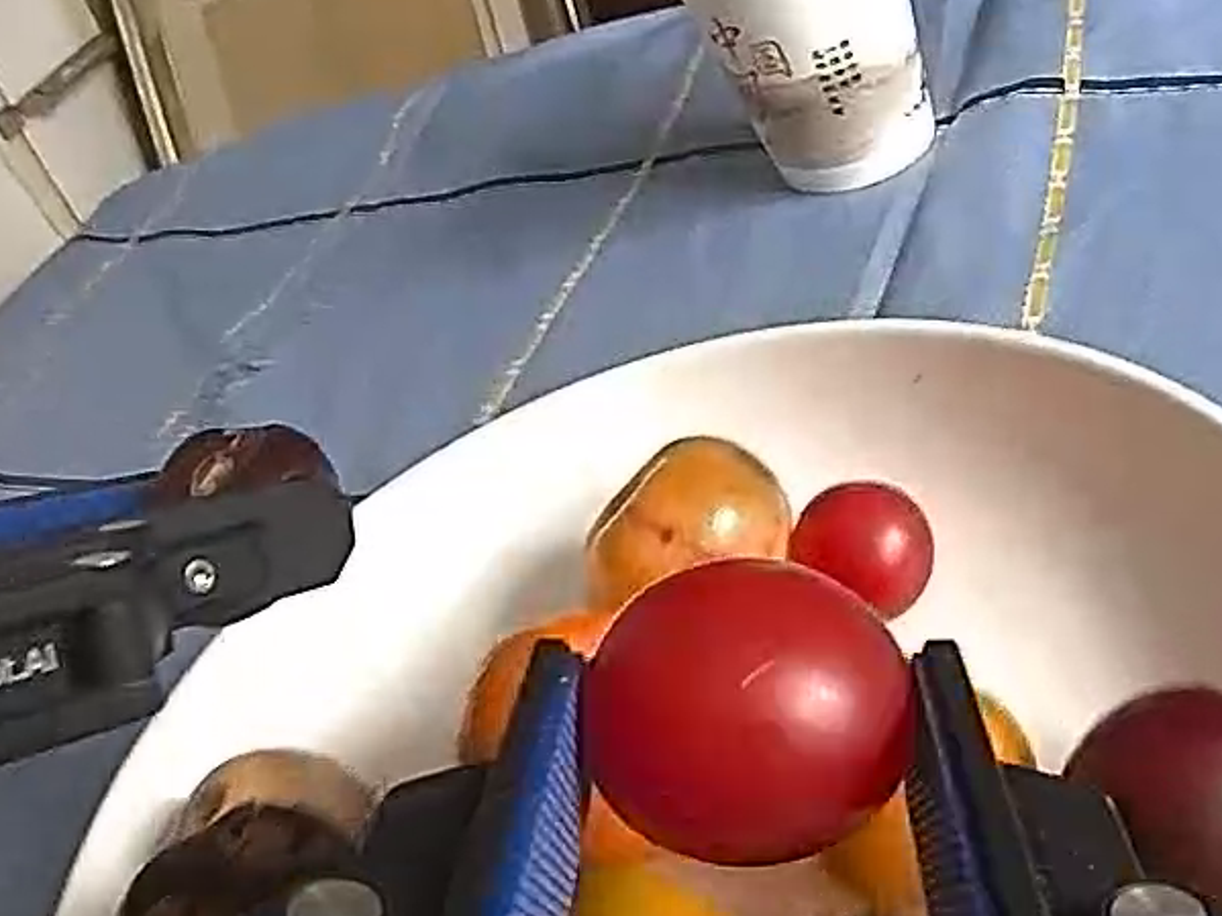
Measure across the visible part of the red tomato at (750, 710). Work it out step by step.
Physical size ~ 3.0 cm
Edge pixels: (750, 557), (750, 868)
Apparent size = 868 - 557 = 311 px
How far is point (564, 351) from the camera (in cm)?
37.2
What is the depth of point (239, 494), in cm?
18.5
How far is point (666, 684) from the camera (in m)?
0.112
